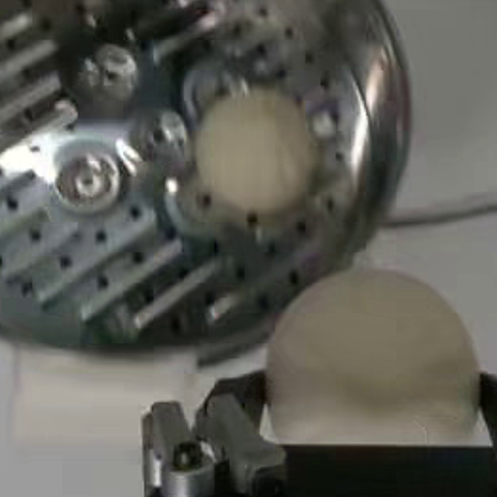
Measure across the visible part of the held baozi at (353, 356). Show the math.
Actual span: about 7.7 cm
Edges: (268, 356), (477, 356)
Span in the image = 477 - 268 = 209 px
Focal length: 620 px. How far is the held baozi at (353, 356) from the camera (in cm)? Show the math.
Distance from the camera = focal length * actual span / span in the image = 620 * 7.7 / 209 = 22.8 cm
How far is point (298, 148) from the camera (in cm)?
37.2
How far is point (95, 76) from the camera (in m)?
0.398
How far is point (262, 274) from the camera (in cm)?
38.5
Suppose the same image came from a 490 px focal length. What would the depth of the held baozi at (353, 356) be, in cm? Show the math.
Distance from the camera = focal length * actual span / span in the image = 490 * 7.7 / 209 = 18.1 cm
